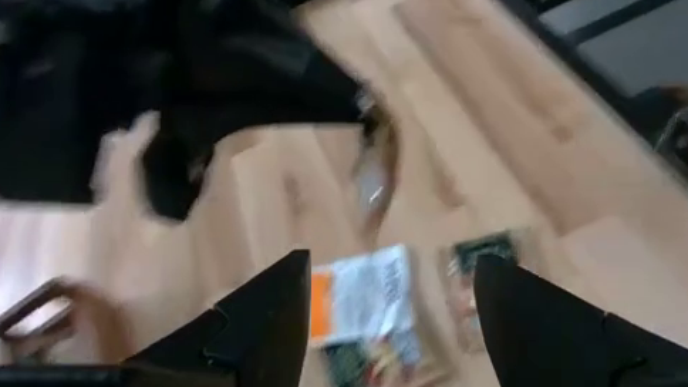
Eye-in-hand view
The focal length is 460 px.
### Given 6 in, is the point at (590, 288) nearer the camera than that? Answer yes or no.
No

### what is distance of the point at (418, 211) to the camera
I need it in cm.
36.6 cm

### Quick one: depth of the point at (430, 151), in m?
0.396 m

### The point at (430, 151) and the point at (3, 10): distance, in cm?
30.7 cm

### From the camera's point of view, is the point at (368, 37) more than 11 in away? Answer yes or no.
Yes

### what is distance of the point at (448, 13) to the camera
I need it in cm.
49.3 cm

